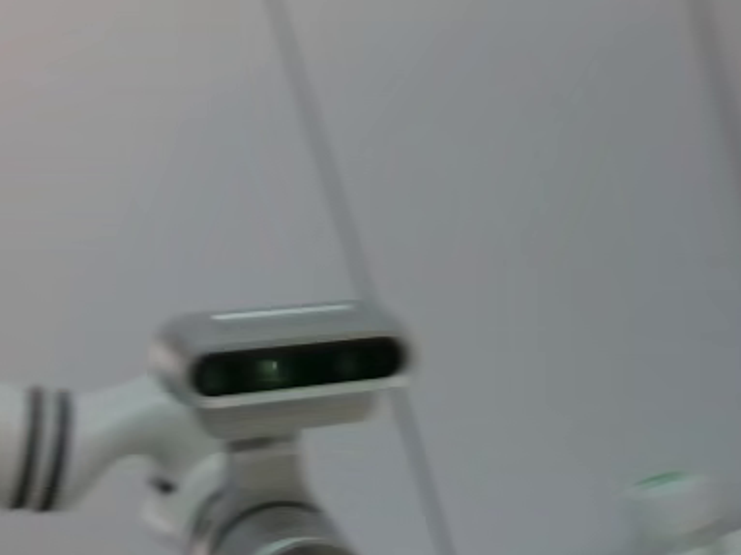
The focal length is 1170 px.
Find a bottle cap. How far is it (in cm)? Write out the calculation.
Location: (678, 505)
Edge pixels: (666, 472), (688, 536)
Apparent size = sqrt((688 - 666)**2 + (536 - 472)**2) = 68 px
Physical size ~ 2.5 cm
Distance from the camera = focal length * physical size / apparent size = 1170 * 2.5 / 68 = 43.0 cm
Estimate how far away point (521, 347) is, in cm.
93.8
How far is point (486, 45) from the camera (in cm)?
92.3
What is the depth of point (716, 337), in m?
0.986
